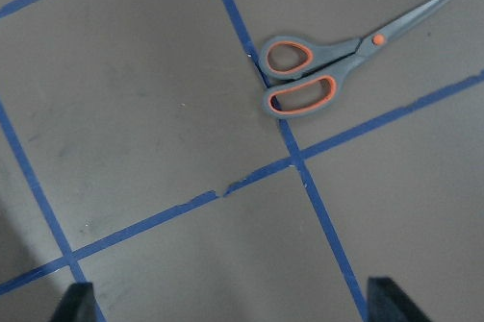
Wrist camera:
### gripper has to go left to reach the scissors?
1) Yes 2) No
2

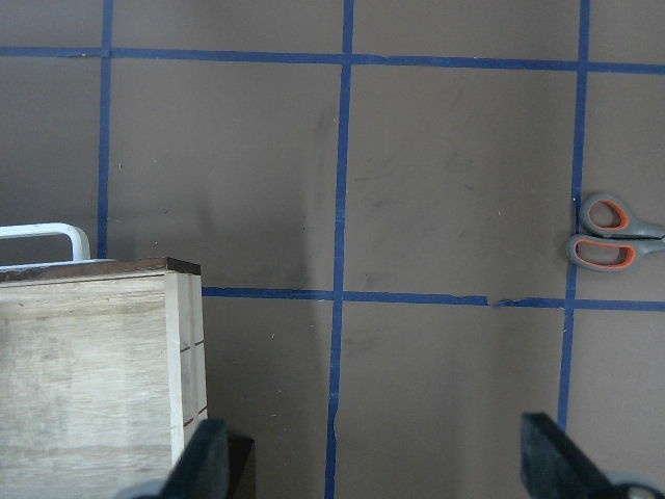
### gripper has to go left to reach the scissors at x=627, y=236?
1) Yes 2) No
2

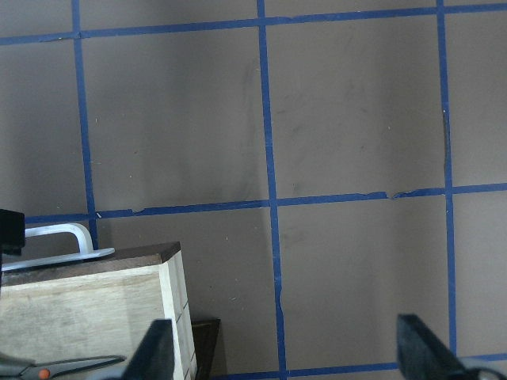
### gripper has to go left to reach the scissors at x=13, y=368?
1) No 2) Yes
2

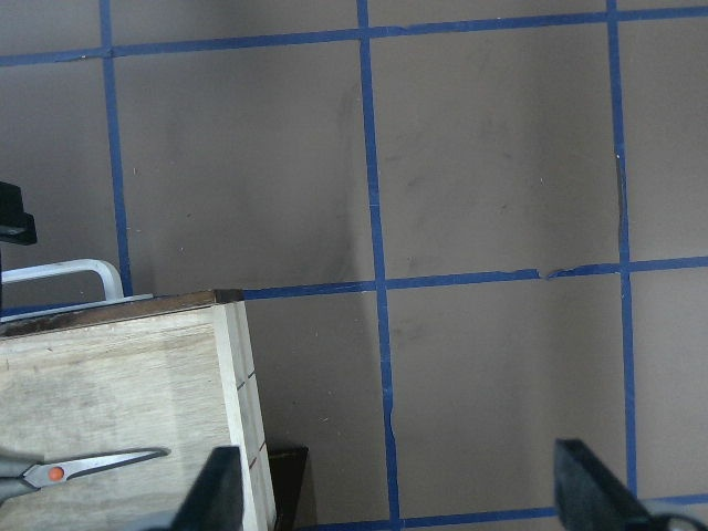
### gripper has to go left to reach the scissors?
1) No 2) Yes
2

